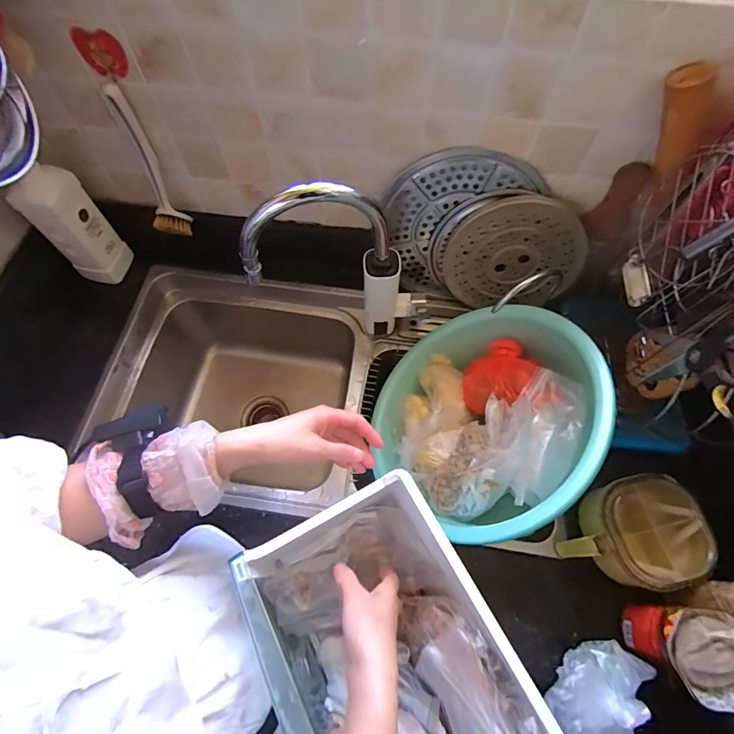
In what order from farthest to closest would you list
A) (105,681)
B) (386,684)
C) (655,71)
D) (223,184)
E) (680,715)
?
(223,184) → (680,715) → (655,71) → (386,684) → (105,681)

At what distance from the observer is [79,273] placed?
77.2 cm

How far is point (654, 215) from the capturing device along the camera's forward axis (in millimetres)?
543

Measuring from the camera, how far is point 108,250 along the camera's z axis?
767mm

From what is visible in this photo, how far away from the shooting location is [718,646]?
0.44 metres

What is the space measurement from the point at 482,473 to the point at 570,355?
9.25 inches

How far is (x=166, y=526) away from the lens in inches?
25.11

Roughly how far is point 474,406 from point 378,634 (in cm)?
40.1

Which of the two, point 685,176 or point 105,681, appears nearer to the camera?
point 105,681

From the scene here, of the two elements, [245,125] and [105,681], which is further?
[245,125]

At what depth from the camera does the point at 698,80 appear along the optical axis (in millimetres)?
434

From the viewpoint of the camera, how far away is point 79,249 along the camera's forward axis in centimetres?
73.1

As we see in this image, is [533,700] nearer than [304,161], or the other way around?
[533,700]

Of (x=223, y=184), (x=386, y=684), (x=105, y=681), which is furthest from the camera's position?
(x=223, y=184)

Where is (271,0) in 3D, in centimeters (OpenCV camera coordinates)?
(-10.3, -39.5, 44.6)

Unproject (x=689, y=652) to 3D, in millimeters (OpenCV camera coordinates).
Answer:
(344, 305, 441)

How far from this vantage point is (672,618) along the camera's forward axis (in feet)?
1.60

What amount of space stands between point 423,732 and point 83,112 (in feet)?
2.96

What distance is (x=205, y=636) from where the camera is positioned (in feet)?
1.31

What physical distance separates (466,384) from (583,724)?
456 millimetres

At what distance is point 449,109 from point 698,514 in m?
0.64

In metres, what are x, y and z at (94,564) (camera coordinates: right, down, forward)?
(-0.214, 0.155, 0.325)

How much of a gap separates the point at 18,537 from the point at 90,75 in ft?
1.87
